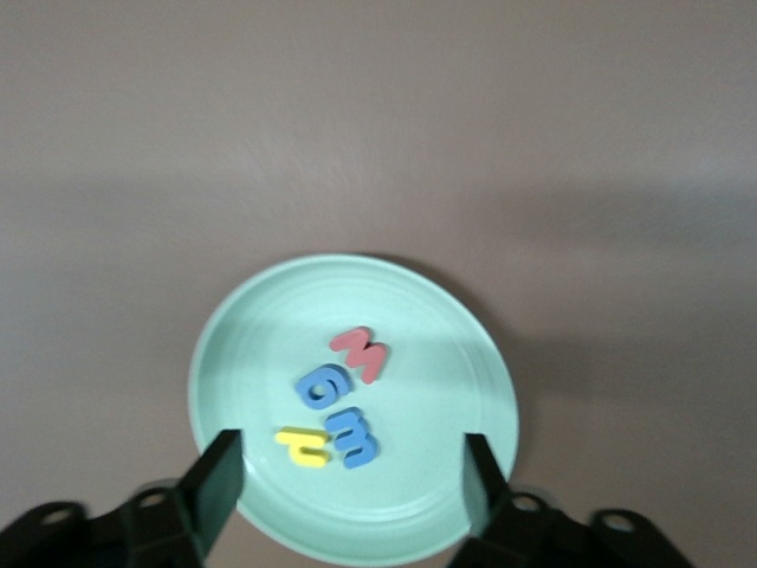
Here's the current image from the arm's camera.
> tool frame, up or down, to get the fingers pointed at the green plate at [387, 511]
Down
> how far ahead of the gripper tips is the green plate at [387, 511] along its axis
13 cm
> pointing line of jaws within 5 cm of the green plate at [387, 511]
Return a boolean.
False
